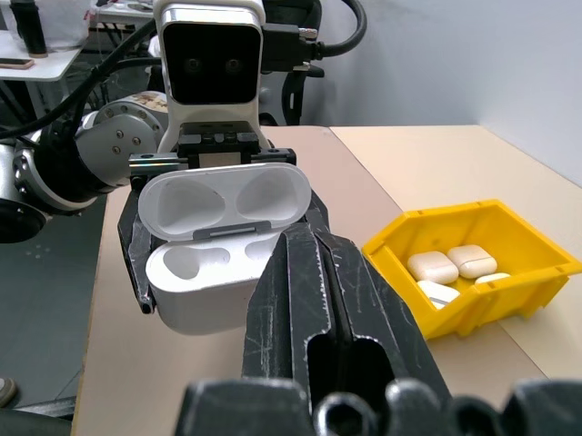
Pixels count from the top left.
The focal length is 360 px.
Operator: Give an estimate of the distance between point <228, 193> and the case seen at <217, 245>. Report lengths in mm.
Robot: 20 mm
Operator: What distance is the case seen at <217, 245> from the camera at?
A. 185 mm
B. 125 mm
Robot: B
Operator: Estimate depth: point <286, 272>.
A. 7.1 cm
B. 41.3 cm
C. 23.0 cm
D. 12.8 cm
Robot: A
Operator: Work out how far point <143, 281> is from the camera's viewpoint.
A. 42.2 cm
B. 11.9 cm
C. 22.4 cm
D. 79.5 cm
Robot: B
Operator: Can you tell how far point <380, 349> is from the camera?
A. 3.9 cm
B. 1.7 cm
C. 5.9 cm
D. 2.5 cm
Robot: C
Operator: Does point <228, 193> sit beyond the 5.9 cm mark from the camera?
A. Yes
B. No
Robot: A
